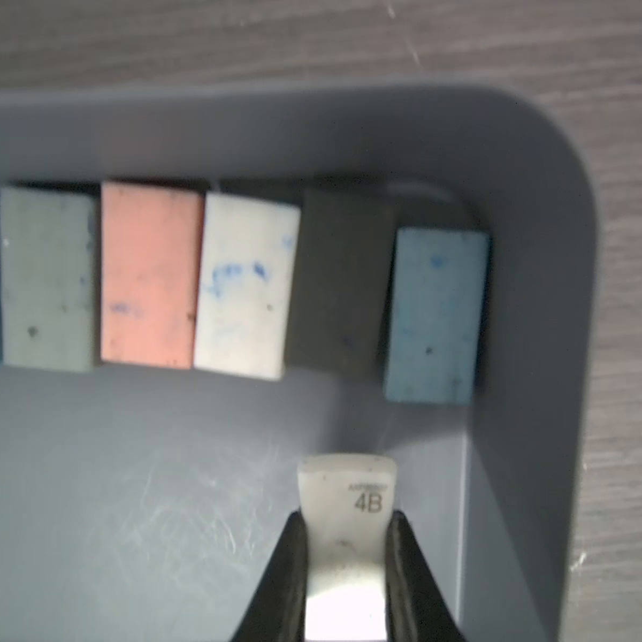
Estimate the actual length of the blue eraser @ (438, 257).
44 millimetres
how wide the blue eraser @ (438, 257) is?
24 millimetres
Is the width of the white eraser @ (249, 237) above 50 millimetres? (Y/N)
N
